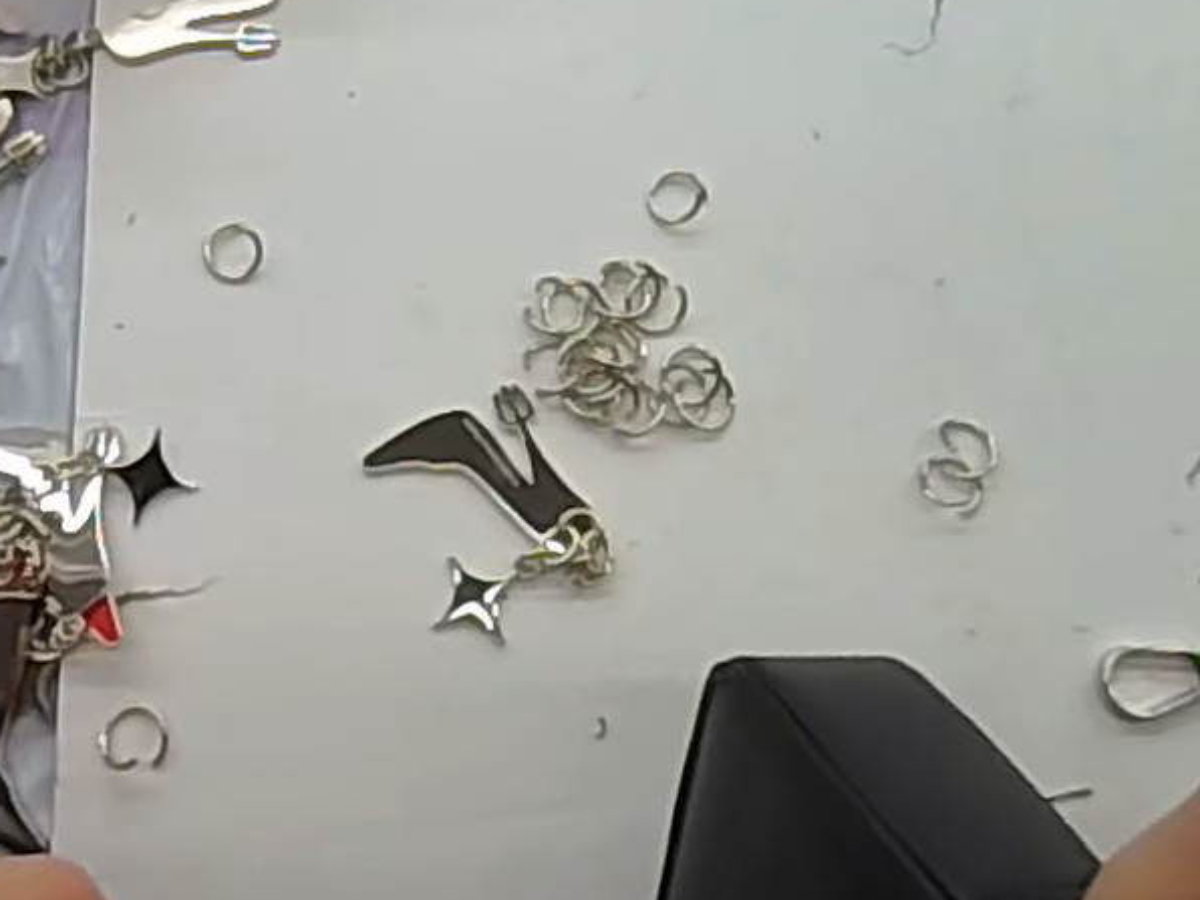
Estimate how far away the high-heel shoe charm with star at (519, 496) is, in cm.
26.5
